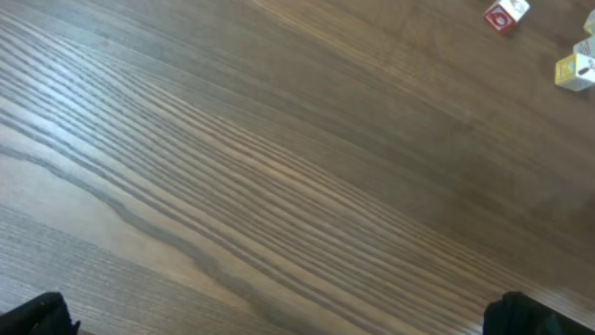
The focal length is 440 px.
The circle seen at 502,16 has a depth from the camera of 19.4 inches.
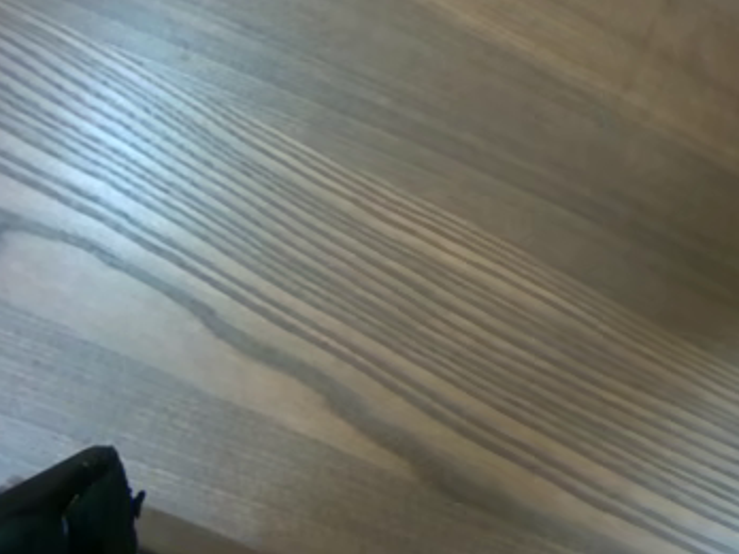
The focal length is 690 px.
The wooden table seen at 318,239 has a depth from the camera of 16.2 inches.
